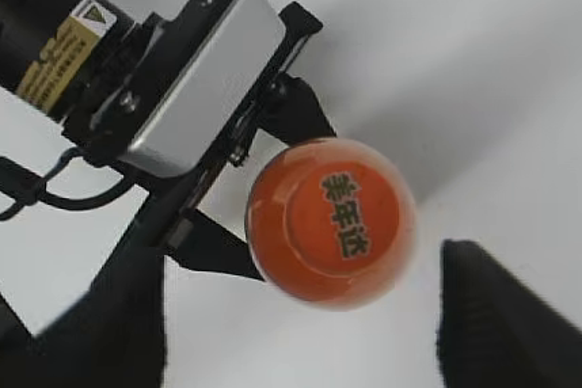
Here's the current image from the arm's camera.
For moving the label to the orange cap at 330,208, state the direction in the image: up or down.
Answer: down
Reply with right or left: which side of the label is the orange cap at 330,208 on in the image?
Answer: right
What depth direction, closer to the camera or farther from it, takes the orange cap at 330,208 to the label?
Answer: farther
